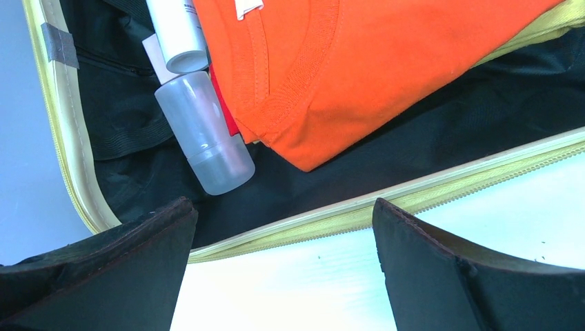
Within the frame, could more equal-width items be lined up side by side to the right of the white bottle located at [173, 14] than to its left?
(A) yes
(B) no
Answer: (A) yes
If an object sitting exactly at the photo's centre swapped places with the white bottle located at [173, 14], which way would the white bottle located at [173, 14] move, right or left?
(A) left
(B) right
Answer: (B) right
